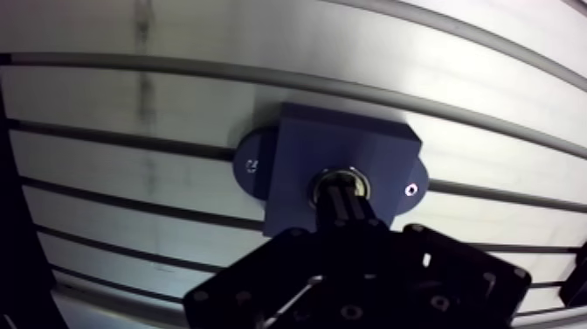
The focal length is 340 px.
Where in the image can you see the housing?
(306, 157)

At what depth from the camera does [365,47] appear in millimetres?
164

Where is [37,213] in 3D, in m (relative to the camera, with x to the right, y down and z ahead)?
(-0.208, 0.038, 0.229)

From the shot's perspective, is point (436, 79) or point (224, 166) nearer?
point (436, 79)

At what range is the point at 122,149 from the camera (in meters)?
0.198

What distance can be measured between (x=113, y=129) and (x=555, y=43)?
0.951 ft

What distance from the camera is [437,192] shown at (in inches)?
8.17

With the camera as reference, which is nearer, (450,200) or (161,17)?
(161,17)

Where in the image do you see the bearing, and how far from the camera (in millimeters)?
(347, 172), 171 millimeters

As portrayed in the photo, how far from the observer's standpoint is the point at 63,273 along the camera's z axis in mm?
266

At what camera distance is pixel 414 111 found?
0.183 metres

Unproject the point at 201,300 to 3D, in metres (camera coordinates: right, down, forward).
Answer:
(-0.024, 0.040, 0.093)

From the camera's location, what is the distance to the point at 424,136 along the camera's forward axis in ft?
0.617

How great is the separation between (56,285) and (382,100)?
0.341m

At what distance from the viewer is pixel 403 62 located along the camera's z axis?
167mm

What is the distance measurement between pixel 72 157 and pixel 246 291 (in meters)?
0.175

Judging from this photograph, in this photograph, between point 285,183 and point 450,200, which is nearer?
point 285,183

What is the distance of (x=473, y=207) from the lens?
0.697 ft

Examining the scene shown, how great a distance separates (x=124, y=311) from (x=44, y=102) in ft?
0.664
